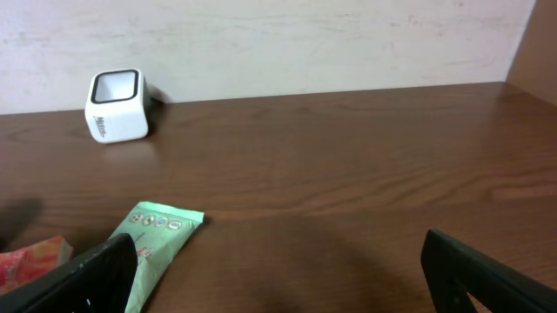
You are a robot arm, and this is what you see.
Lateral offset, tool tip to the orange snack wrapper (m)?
Left by 0.213 metres.
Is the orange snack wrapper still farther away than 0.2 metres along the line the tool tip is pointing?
No.
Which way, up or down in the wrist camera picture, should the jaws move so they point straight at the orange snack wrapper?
Down.
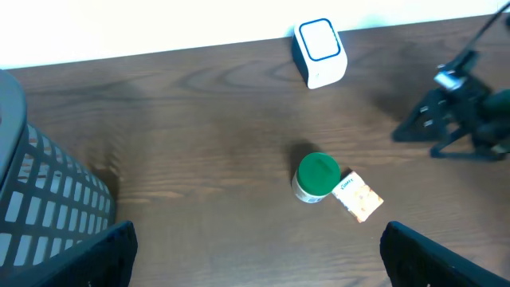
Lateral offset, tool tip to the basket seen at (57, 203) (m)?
Left by 0.223 metres.
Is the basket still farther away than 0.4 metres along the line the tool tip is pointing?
No.
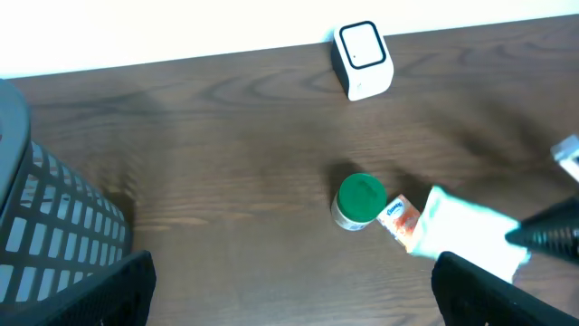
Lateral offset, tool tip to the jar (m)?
Right by 0.092 metres.
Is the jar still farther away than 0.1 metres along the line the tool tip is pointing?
Yes.
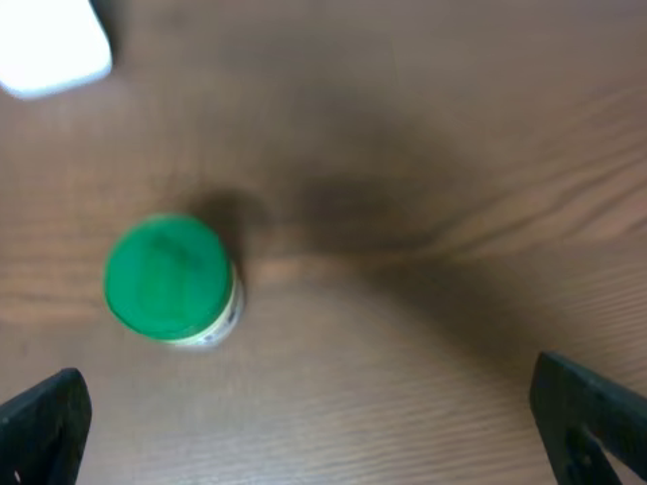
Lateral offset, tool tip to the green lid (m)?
Left by 0.069 metres.
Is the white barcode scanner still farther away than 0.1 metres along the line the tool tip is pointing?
Yes.
